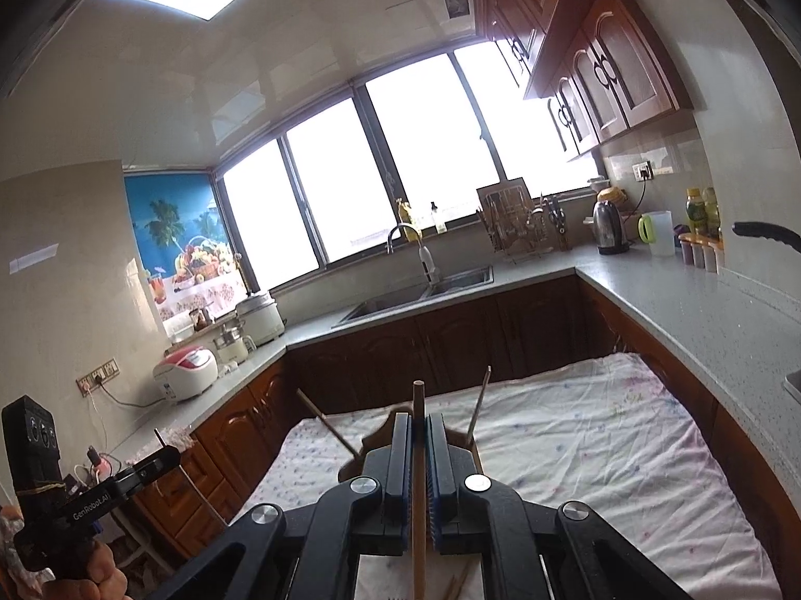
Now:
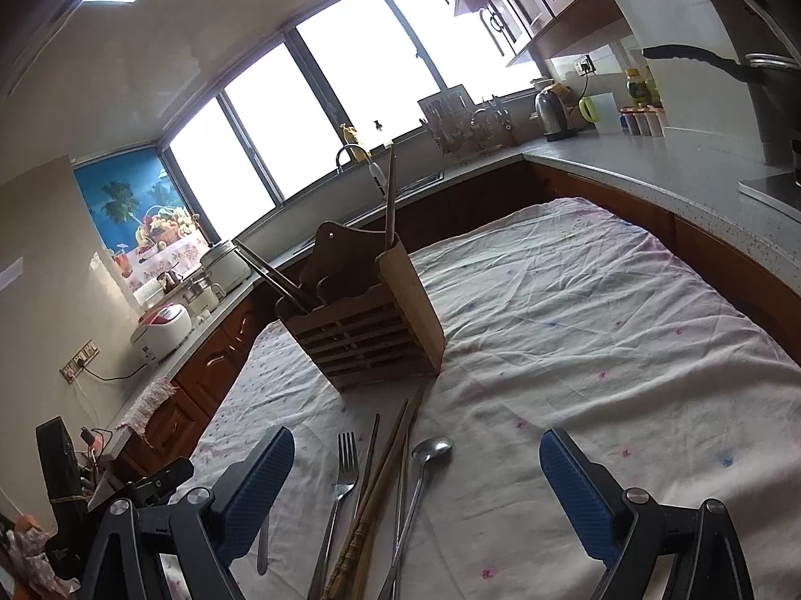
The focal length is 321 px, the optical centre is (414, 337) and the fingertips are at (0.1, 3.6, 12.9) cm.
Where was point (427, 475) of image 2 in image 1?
out of view
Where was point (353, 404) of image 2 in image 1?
[398, 563]
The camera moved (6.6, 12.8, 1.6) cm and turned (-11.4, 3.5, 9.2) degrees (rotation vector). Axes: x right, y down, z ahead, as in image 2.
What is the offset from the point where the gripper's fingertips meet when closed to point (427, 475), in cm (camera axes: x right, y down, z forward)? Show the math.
Match in image 1: out of view, so can't triangulate
Depth ≈ 22.5 cm
Right of the camera ≈ 1.0 cm
Down from the camera ≈ 10.4 cm
Offset = (right, down, depth) - fingertips = (1.0, 10.4, 22.5) - (0.1, 3.6, 12.9) = (0.9, 6.8, 9.6) cm
Is that point where the fingertips would close? no
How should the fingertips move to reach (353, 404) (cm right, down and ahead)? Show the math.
Match in image 1: (398, 563)
Lens distortion: too large to triangulate
Depth ≈ 33.9 cm
Right of the camera ≈ -6.6 cm
Down from the camera ≈ 7.2 cm
Offset = (right, down, depth) - fingertips = (-6.6, 7.2, 33.9) - (0.1, 3.6, 12.9) = (-6.7, 3.6, 21.0) cm
Is that point where the fingertips would close? no
